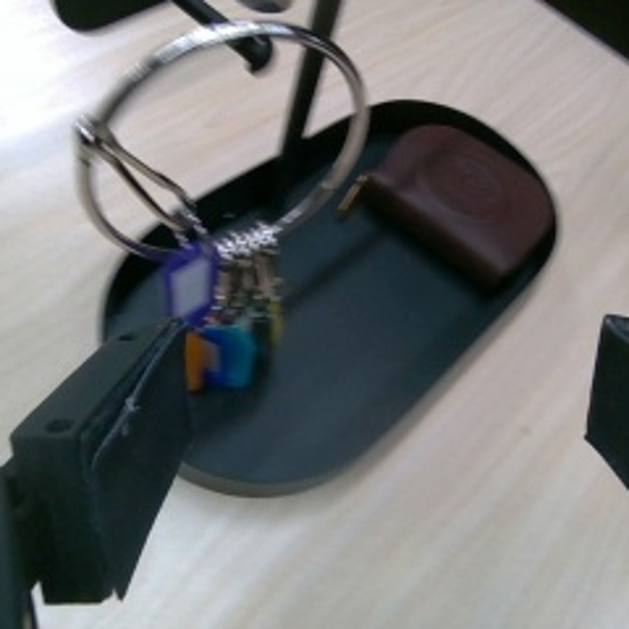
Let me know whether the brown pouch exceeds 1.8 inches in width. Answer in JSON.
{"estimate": true}

